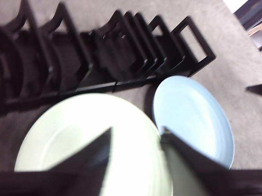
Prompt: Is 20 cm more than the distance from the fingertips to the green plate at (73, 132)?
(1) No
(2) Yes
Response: 2

